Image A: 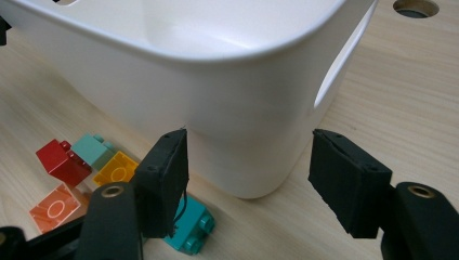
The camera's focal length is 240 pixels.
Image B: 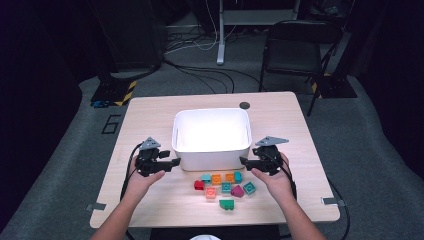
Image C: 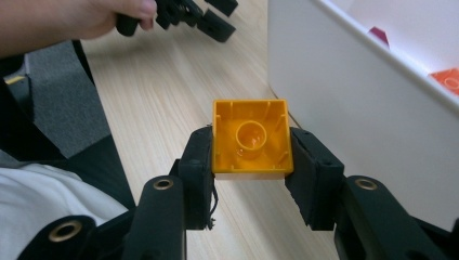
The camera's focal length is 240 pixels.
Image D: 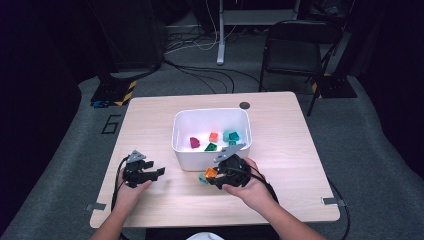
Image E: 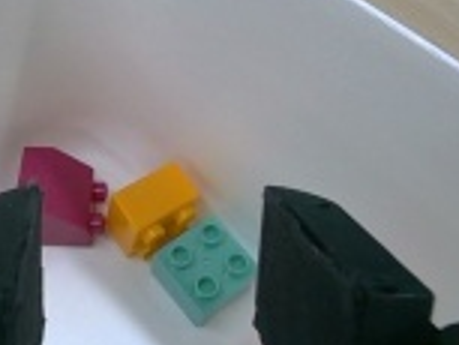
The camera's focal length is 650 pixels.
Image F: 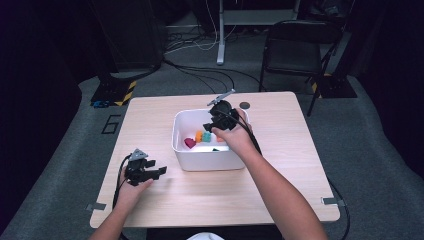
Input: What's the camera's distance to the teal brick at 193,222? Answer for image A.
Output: It's about 15.4 centimeters away.
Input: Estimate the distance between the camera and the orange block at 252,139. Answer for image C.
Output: Depth: 11.3 centimeters.
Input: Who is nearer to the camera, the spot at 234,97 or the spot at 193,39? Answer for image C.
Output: The spot at 234,97 is the nearer one.
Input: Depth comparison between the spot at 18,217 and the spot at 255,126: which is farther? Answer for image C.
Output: The spot at 18,217.
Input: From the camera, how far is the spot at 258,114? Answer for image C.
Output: The camera is 11.5 centimeters from the spot at 258,114.
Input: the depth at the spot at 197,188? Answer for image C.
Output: About 7.4 centimeters from the camera.
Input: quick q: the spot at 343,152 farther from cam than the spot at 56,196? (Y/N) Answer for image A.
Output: N
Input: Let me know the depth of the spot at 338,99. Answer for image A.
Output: About 23.2 centimeters from the camera.
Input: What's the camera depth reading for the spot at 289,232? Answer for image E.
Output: 9.1 centimeters or so.
